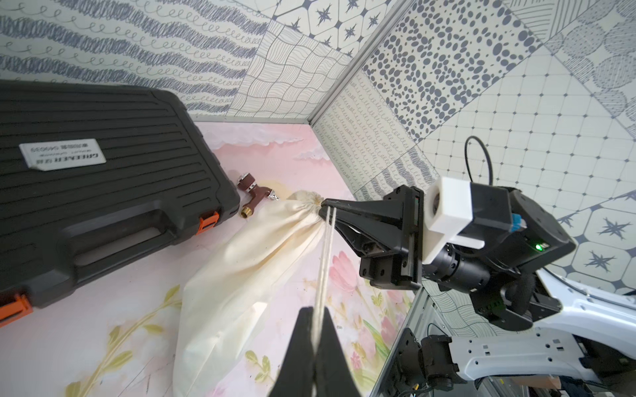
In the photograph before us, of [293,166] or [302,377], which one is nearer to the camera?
[302,377]

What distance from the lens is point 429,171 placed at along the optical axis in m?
0.729

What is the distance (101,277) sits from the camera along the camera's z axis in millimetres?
314

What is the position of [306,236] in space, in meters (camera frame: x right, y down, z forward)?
(-0.007, 0.042, 0.231)

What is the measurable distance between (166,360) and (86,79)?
450mm

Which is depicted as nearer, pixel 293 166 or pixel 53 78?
pixel 53 78

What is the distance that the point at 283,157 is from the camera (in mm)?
697

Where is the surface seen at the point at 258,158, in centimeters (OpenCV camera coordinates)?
(-15.5, -9.3, 63.0)

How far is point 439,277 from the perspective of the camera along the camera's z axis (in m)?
0.249

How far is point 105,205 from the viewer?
29.4 cm

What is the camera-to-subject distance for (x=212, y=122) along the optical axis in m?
0.585

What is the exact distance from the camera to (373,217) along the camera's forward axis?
0.228 m

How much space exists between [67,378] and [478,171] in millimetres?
897

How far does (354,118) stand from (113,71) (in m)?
0.694

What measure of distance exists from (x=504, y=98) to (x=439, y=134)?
0.548 feet

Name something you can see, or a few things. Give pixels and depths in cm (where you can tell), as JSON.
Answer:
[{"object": "bag", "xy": [247, 275]}, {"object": "brown tap", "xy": [255, 196], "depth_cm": 52.9}, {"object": "cord", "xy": [325, 257]}]

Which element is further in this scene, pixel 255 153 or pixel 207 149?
pixel 255 153

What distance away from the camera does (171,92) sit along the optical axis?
45.2cm
